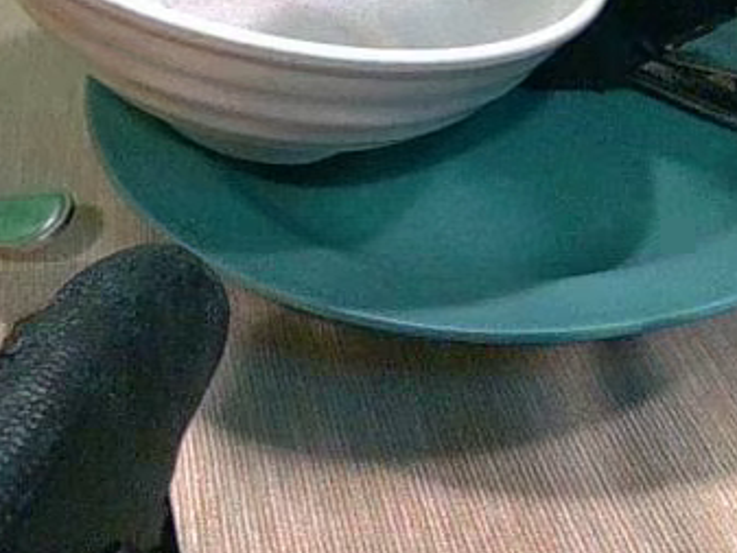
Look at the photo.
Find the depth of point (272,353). About 0.211 m.
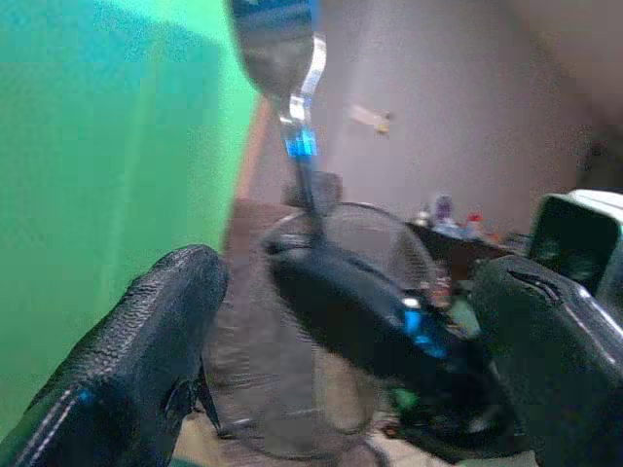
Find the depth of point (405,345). About 0.122 m.
